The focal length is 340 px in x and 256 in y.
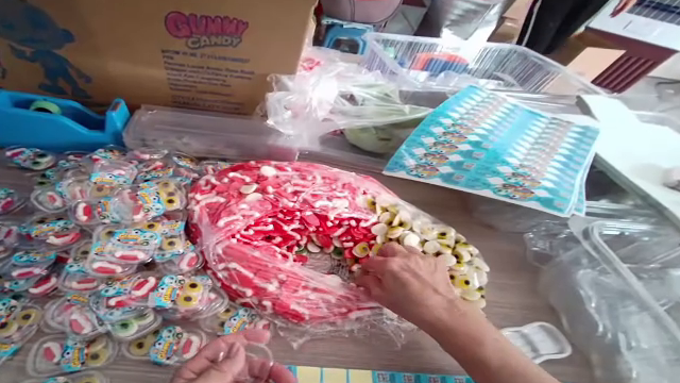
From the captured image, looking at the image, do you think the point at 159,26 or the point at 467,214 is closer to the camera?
the point at 159,26

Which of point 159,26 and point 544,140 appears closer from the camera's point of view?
point 159,26

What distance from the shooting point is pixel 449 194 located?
0.598 meters

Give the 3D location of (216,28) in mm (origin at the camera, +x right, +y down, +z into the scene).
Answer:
(-161, -274, 436)

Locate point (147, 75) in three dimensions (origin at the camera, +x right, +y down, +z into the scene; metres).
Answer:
(-0.293, -0.233, 0.487)

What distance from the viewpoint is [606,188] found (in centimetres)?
61.1

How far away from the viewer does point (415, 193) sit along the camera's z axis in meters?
0.617

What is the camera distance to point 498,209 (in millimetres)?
582

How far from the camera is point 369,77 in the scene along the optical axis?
2.276ft

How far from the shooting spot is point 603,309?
0.450m

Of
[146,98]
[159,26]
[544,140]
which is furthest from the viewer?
[544,140]

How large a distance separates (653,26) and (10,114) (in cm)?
322.6

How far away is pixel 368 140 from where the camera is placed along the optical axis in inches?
24.44

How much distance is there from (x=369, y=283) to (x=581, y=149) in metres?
0.440

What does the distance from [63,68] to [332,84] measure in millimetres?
412

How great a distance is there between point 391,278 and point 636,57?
3.250 metres

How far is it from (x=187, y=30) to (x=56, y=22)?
0.168m

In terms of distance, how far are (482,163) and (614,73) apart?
299.4cm

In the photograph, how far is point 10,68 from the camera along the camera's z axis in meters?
0.453

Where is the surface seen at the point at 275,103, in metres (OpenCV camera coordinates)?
(-0.091, -0.155, 0.462)

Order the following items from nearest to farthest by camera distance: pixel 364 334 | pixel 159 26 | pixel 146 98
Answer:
1. pixel 364 334
2. pixel 159 26
3. pixel 146 98

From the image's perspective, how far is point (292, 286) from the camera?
35.1 centimetres
